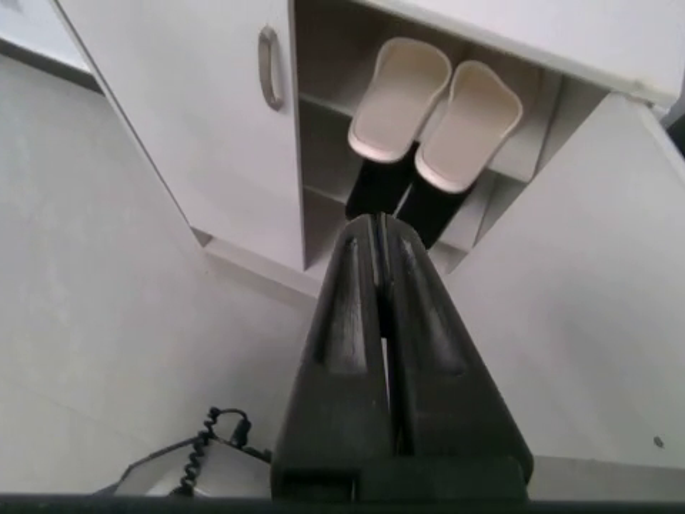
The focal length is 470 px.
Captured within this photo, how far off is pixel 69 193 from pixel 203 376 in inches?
22.69

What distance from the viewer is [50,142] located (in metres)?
1.200

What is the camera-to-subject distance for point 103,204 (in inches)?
45.25

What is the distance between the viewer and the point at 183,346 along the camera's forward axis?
1.054m

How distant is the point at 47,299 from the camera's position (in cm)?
108.0

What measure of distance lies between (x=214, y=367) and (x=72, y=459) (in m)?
0.350

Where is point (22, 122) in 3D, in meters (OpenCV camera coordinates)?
(-0.843, -0.355, 1.214)

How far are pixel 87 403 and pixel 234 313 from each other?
1.220ft

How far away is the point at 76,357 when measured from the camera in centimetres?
104.9

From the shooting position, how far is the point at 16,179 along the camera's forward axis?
46.10 inches

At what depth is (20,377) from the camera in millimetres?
1038

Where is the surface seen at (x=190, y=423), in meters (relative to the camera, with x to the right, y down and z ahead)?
(-0.334, 0.364, 1.020)

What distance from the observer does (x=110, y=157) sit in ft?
3.893

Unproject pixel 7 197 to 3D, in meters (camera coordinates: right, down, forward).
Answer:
(-0.837, -0.148, 1.155)

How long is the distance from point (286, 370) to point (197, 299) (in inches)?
10.39

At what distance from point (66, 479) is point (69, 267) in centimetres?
46.6

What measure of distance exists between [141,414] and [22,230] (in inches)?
21.40

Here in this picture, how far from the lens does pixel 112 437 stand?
1003 mm
